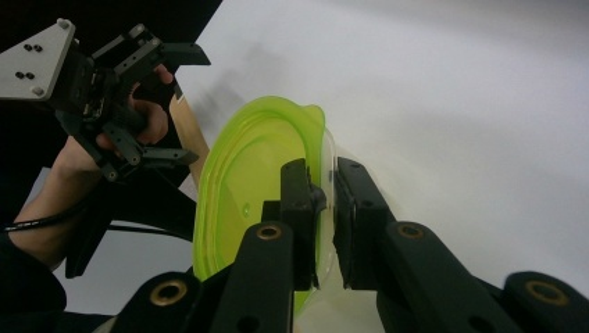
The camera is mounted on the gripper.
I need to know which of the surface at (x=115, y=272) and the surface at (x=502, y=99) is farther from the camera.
the surface at (x=115, y=272)
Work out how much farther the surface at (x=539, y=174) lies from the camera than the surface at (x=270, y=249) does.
roughly 0.059m
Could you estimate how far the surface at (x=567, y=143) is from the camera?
roughly 0.122m
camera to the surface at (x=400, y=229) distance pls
roughly 0.071m
